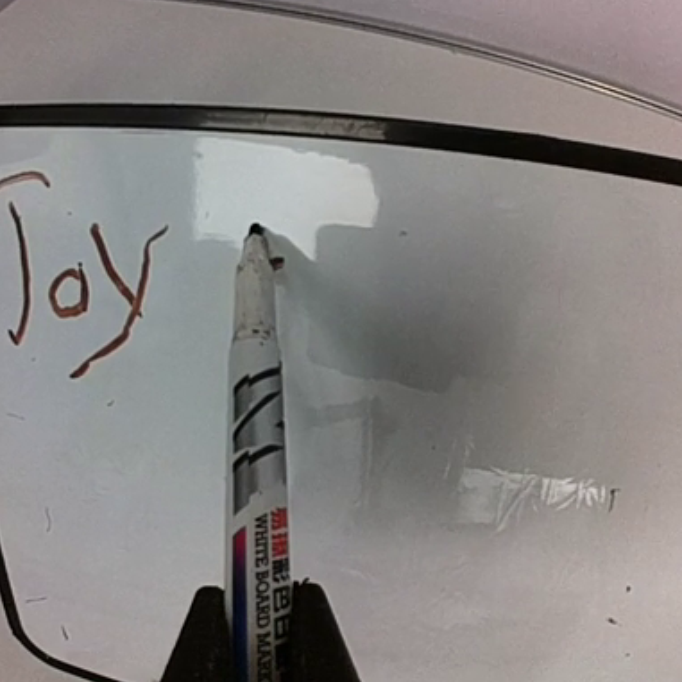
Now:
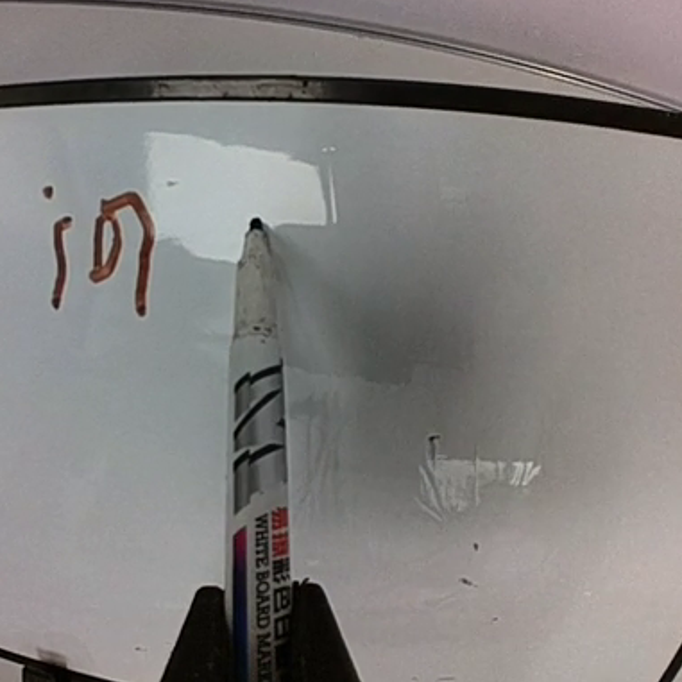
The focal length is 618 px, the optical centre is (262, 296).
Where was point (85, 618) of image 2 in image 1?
hidden
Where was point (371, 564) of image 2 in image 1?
[530, 603]
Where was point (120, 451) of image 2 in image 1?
[299, 496]
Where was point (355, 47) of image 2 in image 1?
[451, 63]
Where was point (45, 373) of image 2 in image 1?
[227, 415]
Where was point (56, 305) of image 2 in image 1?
hidden
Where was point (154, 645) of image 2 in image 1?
hidden
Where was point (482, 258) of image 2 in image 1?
out of view
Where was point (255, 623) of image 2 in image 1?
on the gripper
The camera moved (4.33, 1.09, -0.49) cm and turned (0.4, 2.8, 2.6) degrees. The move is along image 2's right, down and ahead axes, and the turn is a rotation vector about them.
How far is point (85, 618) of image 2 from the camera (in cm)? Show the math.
In image 1: hidden, so can't triangulate
Depth ≈ 18.9 cm
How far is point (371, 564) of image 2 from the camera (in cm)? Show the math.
In image 1: (530, 603)
Lens distortion: too large to triangulate
Depth ≈ 15.9 cm
